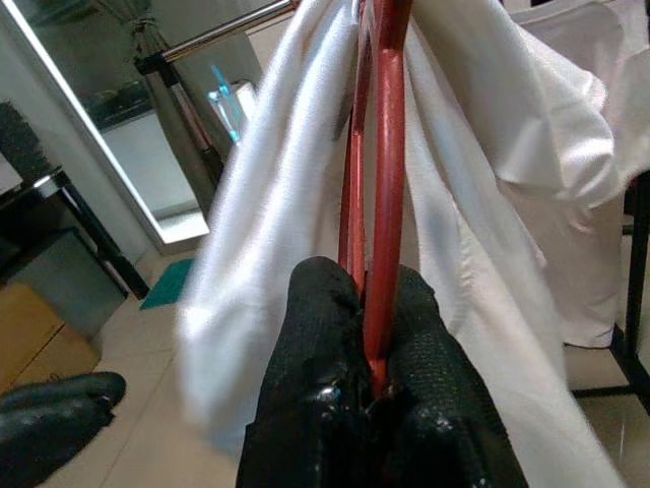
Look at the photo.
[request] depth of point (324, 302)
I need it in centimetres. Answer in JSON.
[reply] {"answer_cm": 7.0}
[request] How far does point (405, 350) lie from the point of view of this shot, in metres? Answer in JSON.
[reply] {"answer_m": 0.062}
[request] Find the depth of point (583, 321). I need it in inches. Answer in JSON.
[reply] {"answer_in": 32.0}
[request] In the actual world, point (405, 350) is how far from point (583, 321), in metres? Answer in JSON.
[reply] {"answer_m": 0.917}
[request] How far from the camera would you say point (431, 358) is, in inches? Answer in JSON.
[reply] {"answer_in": 2.4}
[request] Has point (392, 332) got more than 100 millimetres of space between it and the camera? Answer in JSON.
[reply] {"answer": false}
